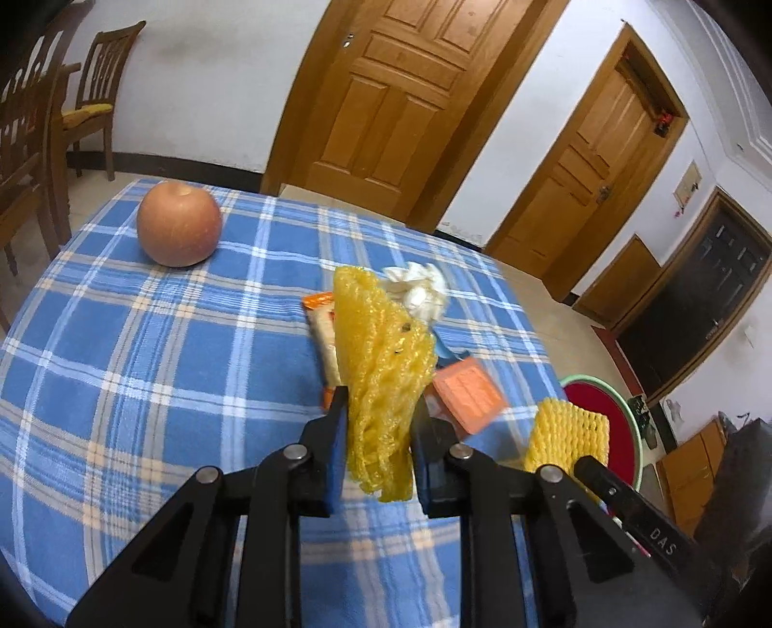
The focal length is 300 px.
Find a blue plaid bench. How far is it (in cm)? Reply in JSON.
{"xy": [144, 363], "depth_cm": 14.0}
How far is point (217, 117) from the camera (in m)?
1.004
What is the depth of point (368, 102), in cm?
125.2
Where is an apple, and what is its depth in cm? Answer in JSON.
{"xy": [179, 224], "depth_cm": 16.7}
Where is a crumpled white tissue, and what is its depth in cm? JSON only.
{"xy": [421, 287], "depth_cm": 19.8}
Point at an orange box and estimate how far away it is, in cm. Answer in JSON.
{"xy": [466, 394], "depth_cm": 17.3}
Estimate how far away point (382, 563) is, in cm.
12.2
